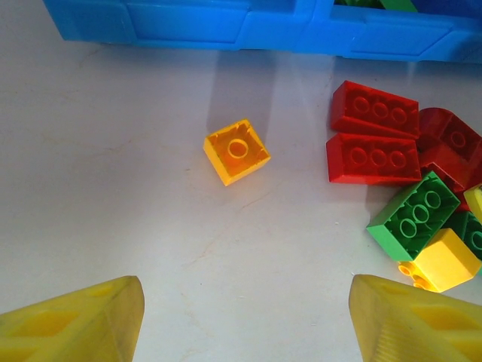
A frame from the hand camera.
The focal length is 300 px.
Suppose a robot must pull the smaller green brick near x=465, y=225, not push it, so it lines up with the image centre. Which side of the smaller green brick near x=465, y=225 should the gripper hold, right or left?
Left

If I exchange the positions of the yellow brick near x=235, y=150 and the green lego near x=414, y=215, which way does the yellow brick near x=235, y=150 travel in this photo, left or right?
Right

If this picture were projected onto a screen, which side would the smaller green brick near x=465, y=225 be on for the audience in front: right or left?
Right

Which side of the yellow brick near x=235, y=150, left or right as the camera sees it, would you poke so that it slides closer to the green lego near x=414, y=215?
Left

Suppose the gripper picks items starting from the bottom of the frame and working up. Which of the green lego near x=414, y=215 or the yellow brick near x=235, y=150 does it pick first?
The green lego

